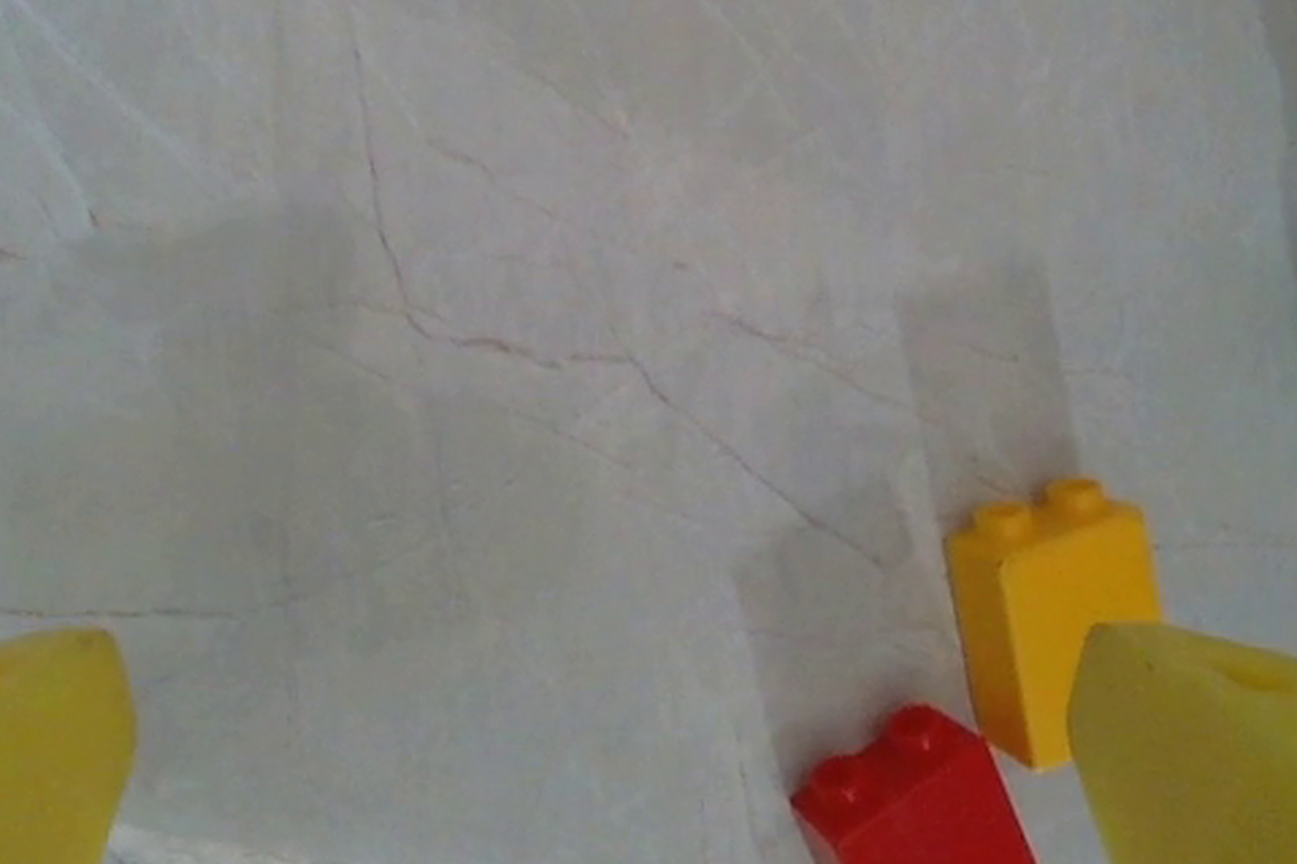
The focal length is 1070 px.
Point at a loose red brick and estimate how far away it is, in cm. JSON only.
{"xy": [932, 835], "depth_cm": 17.0}
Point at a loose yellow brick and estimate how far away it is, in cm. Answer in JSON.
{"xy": [1049, 616], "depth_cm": 17.7}
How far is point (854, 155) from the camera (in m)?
0.184
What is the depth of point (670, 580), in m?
0.174
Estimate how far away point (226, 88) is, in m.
0.154
